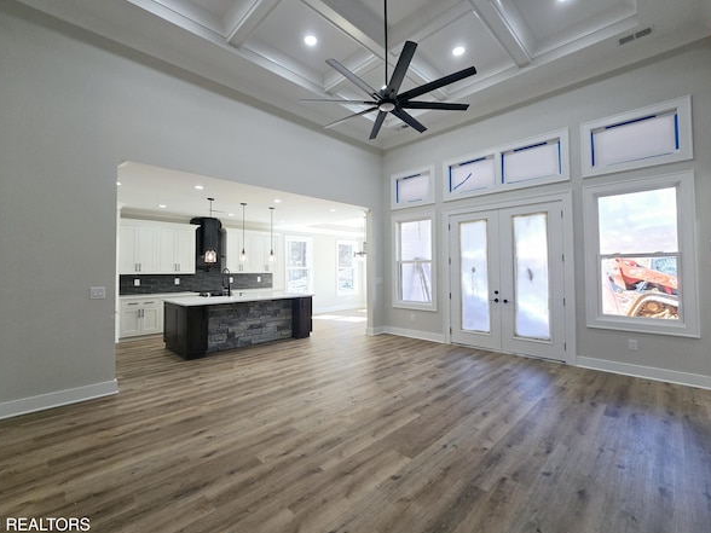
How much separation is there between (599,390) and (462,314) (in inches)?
93.9

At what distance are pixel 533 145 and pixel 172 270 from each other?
7.68 metres

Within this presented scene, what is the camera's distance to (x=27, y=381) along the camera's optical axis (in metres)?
3.07

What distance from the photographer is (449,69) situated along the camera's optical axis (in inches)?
183

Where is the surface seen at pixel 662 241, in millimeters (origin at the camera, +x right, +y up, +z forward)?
(3773, 321, 3910)

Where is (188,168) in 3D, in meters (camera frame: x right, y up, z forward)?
(-2.19, 1.29, 4.12)

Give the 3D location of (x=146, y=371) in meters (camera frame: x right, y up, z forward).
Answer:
(-2.81, -1.41, 4.28)

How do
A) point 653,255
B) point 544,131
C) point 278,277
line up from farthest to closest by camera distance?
1. point 278,277
2. point 544,131
3. point 653,255

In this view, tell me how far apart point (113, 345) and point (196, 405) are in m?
1.25

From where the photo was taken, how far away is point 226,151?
449cm

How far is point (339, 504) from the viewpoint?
183 centimetres

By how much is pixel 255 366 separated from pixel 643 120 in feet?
20.0

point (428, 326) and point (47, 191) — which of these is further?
point (428, 326)

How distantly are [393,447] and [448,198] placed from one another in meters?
4.61

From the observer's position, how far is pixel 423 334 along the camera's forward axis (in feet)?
20.6

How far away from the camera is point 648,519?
68.1 inches

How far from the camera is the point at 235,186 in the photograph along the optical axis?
15.8 ft

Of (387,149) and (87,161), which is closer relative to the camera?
(87,161)

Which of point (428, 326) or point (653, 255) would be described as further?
point (428, 326)

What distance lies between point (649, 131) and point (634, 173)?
0.55 metres

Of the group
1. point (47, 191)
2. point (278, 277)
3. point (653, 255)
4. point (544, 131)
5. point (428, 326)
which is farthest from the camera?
point (278, 277)

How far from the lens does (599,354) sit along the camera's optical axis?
4.33 metres

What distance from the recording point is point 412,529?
5.42ft
